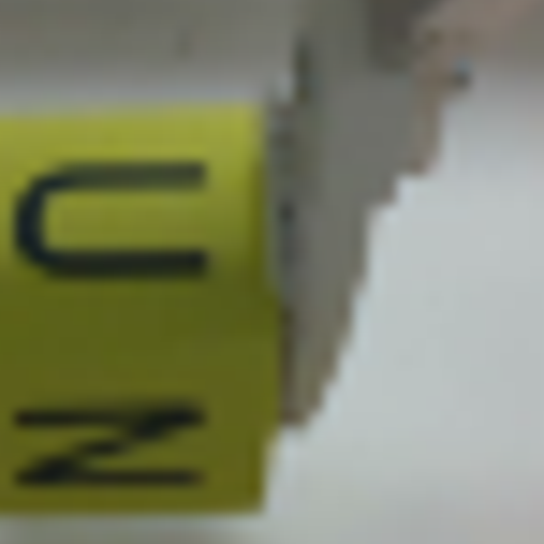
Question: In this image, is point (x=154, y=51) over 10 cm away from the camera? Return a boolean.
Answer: true

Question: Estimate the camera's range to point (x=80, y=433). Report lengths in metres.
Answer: around 0.191 m

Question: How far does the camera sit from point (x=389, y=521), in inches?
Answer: around 9.4 in

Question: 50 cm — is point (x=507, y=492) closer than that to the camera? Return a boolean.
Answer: true

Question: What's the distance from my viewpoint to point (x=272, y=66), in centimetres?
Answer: around 29.5 cm

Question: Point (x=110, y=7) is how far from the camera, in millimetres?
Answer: around 291 mm

